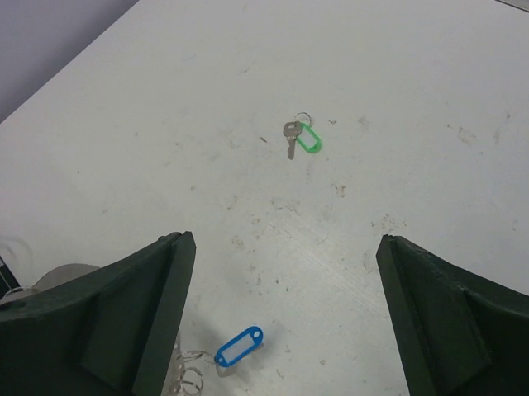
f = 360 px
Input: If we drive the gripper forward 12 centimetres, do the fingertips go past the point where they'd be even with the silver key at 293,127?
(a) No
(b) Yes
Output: a
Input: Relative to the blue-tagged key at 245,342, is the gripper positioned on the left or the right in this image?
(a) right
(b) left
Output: a
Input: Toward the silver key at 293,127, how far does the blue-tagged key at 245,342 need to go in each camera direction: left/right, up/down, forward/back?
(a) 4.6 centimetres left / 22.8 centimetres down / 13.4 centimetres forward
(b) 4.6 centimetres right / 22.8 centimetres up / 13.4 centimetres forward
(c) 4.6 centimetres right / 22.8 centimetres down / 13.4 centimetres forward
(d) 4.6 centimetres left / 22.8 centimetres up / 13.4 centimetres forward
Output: b
